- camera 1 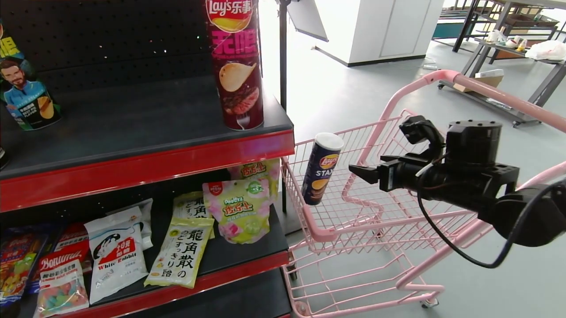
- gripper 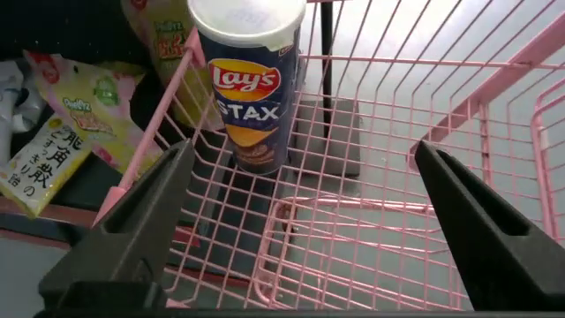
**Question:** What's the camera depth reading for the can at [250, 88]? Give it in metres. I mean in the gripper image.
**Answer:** 0.203 m.

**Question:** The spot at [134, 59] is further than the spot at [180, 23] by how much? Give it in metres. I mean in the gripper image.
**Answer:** 0.176 m.

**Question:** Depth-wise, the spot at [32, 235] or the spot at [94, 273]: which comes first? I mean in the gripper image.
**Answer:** The spot at [94, 273].

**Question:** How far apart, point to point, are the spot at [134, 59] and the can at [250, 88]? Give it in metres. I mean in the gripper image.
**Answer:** 0.457 m.

